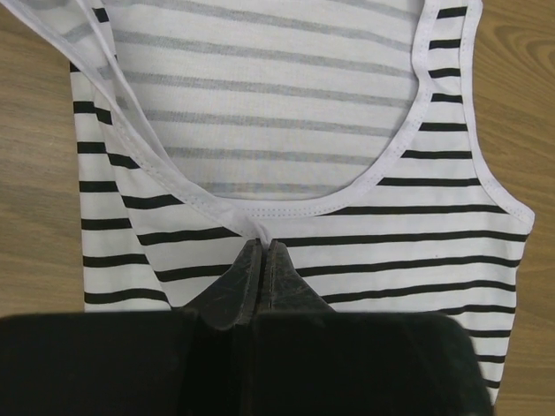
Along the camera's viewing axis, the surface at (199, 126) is 0.183 metres out.
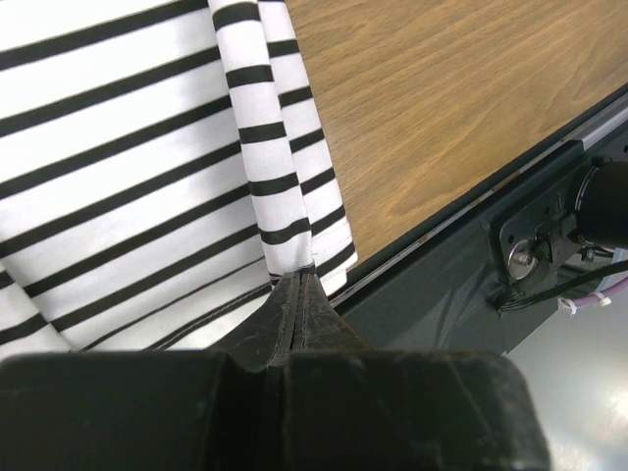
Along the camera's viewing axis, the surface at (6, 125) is 0.128 metres out.
